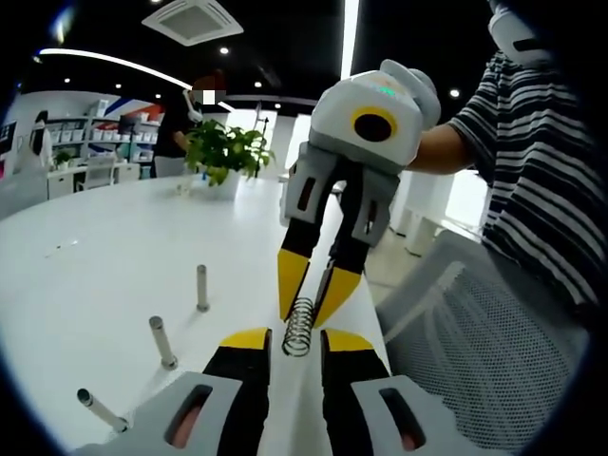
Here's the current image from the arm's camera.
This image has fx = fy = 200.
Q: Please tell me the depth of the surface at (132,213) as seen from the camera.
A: Roughly 42.5 cm
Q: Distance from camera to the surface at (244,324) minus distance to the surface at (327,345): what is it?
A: Roughly 11.7 cm
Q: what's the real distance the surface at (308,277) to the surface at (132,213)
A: Roughly 52.1 cm
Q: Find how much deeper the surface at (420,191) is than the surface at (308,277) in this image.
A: Roughly 368.0 cm
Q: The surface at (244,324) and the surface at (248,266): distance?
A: Roughly 13.6 cm
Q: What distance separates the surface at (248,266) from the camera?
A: Roughly 33.0 cm
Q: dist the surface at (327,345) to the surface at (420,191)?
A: Roughly 494.7 cm
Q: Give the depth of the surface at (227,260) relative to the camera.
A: Roughly 33.0 cm
